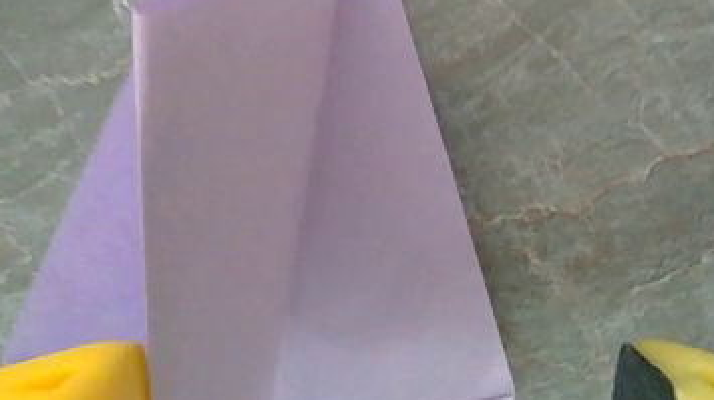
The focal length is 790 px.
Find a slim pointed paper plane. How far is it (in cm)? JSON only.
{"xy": [264, 230], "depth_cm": 14.8}
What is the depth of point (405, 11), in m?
0.16
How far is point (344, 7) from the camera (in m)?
0.16
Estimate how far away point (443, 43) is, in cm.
15.8
